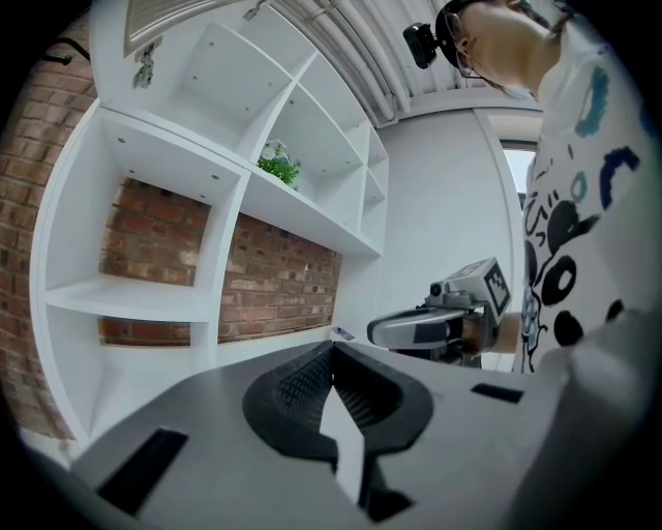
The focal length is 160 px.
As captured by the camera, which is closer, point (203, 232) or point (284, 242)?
point (203, 232)

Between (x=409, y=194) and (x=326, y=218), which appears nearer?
(x=326, y=218)

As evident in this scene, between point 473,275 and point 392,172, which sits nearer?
point 473,275

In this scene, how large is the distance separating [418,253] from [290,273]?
2.707 feet

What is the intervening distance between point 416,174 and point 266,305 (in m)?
1.360

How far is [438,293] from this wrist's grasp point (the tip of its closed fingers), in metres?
0.157

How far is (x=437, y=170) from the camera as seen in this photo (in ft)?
3.121

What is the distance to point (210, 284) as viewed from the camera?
0.216m

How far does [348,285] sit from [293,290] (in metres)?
0.316

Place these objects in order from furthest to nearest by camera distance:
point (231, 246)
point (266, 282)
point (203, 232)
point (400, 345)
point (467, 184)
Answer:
point (467, 184) > point (266, 282) > point (231, 246) > point (203, 232) > point (400, 345)

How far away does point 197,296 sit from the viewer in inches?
10.44

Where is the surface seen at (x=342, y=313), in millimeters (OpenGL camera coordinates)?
(66, -280, -872)

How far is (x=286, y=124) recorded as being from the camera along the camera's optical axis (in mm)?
414

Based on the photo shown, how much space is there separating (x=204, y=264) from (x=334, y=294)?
32.05 inches

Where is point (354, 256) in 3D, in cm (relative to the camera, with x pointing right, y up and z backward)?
(13.1, 4.7, -88.7)

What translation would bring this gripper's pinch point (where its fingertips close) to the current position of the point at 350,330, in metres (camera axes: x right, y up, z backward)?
(0.096, -0.317, -0.717)

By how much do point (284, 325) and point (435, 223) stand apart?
111.2cm

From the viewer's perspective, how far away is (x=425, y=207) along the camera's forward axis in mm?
977

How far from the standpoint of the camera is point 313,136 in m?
0.463

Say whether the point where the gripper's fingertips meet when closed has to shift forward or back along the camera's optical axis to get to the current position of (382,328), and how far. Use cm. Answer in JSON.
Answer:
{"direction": "forward", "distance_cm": 3.1}

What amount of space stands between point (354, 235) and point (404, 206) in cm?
77.4

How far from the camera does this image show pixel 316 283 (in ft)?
2.811

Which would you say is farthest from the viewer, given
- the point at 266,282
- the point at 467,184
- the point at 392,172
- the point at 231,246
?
the point at 392,172

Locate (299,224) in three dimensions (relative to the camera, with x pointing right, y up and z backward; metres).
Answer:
(-0.106, 0.134, -0.504)

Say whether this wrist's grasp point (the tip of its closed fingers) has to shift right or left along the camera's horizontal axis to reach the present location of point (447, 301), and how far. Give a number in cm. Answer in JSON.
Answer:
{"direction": "right", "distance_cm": 13.5}

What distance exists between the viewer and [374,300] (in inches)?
30.71

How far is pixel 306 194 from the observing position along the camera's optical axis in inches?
25.92
